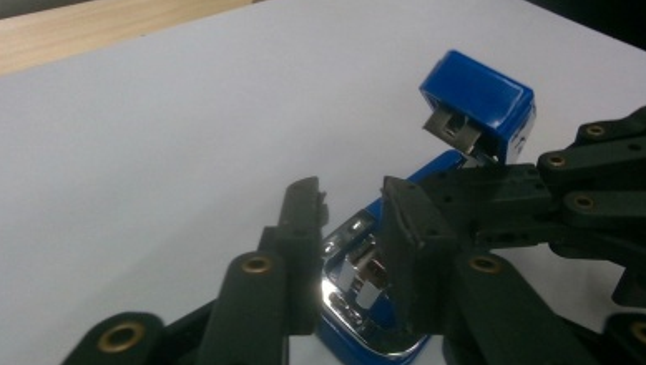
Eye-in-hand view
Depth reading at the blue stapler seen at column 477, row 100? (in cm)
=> 11.5
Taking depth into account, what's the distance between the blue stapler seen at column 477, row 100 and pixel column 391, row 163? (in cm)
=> 9.5
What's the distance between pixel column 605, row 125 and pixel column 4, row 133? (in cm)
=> 26.0
